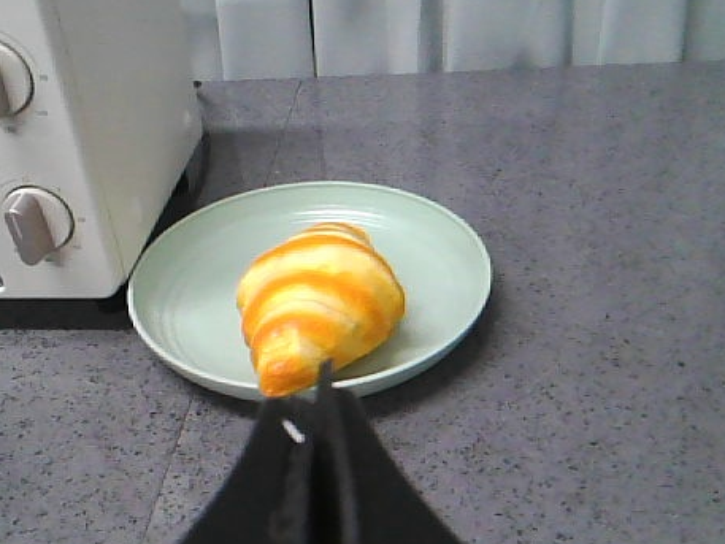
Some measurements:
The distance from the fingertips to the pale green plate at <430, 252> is 349 mm.
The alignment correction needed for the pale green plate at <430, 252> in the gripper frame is 73 mm to the right and 95 mm down.
